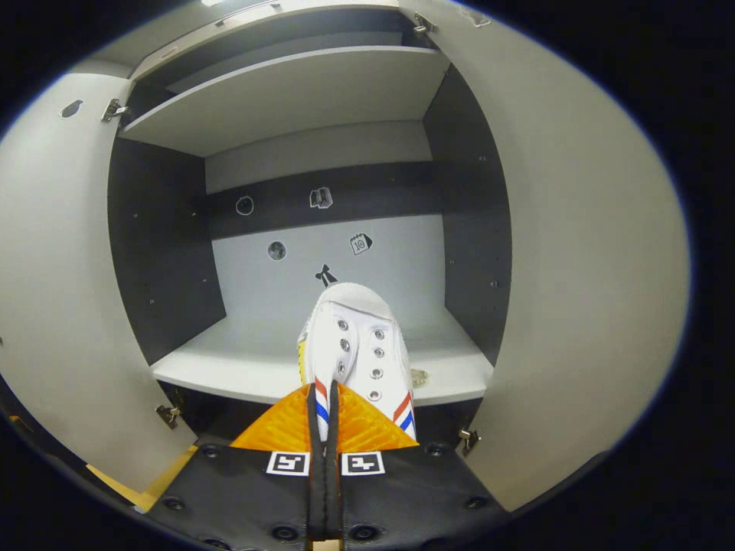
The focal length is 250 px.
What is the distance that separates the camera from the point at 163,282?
11.97 inches

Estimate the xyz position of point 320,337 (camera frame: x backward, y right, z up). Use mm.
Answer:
(-151, -29, -45)

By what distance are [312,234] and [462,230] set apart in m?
0.271

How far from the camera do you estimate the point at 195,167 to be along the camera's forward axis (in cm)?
37.7

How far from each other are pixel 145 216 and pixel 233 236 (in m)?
0.206

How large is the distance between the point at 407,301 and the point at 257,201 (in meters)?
0.378

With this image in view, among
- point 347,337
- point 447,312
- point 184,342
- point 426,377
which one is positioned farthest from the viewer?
point 447,312

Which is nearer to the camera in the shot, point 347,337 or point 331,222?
point 347,337

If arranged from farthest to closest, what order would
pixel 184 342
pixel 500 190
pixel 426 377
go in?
pixel 184 342 > pixel 426 377 > pixel 500 190

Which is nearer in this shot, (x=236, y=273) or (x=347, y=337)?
(x=347, y=337)

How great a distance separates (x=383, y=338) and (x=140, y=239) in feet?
1.249

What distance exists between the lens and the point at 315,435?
3.07 inches

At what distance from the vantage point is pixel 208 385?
237 mm

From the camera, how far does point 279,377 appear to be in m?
0.273

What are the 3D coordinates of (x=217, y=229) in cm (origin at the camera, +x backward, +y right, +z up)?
(-44.6, -31.6, 11.7)

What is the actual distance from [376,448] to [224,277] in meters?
0.519

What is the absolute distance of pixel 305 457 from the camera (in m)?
0.060

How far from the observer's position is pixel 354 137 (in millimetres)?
404

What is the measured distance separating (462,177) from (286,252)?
35.2 cm

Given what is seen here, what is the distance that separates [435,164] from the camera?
0.406 meters

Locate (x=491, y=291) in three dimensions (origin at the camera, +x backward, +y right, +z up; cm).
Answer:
(-26.9, 15.2, -2.0)

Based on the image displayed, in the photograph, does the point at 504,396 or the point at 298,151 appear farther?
the point at 298,151

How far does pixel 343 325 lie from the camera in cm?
16.3
